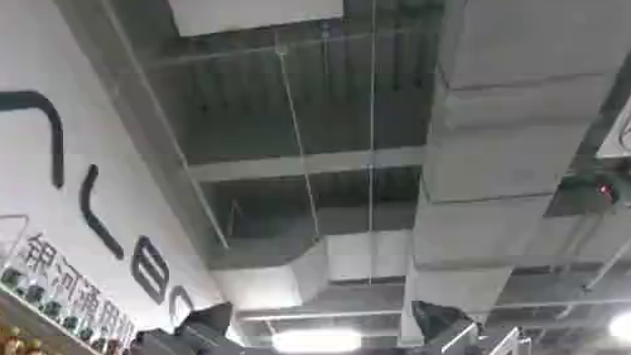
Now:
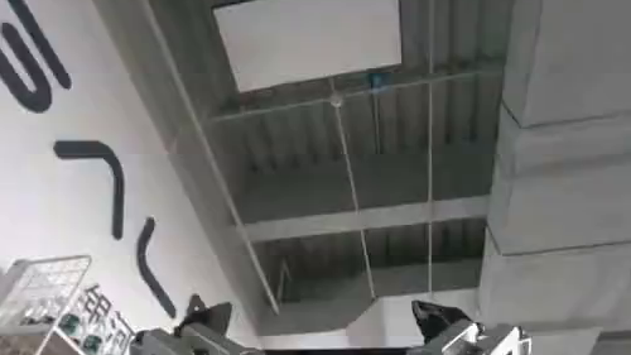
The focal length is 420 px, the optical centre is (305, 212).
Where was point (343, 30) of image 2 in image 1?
out of view
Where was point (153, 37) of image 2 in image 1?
out of view
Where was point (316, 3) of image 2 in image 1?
out of view
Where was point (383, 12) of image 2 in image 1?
out of view
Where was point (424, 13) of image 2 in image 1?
out of view
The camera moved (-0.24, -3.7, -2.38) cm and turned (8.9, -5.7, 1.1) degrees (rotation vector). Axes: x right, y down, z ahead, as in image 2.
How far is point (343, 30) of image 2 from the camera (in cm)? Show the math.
Match in image 1: out of view, so can't triangulate
Estimated depth ≈ 148.4 cm
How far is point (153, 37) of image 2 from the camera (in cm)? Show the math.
Match in image 1: out of view, so can't triangulate
Estimated depth ≈ 154.4 cm
